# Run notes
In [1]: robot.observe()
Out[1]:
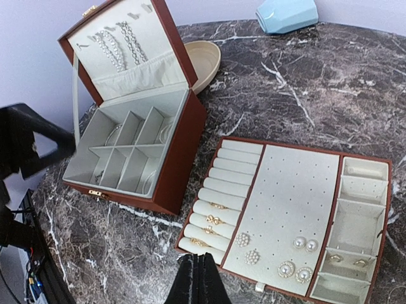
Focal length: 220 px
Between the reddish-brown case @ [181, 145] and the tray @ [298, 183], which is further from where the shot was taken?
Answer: reddish-brown case
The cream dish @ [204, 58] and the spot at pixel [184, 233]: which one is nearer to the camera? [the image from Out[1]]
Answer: spot at pixel [184, 233]
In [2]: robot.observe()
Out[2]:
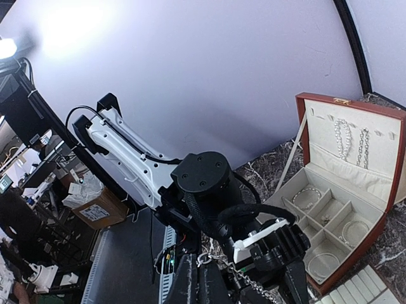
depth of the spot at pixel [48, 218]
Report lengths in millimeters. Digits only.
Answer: 2684
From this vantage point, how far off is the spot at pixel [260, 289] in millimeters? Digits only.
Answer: 170
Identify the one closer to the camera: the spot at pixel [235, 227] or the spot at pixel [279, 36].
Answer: spot at pixel [235, 227]
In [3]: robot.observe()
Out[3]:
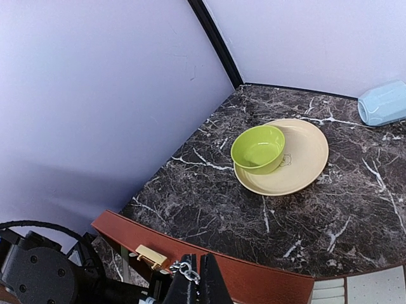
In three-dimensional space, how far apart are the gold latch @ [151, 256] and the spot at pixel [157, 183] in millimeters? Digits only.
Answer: 435
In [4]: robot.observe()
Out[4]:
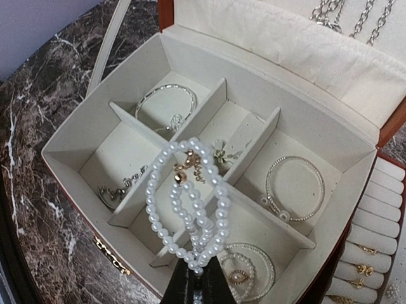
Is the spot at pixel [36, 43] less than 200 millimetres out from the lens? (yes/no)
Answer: No
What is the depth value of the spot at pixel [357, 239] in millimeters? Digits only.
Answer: 133
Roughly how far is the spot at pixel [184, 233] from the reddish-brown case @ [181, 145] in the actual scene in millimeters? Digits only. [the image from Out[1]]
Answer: 113
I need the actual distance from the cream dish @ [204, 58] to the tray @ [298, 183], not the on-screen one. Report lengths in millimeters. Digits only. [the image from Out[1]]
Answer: 324
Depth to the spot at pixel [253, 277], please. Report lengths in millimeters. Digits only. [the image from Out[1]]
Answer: 179
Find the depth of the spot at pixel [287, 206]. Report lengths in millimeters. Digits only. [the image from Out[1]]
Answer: 202
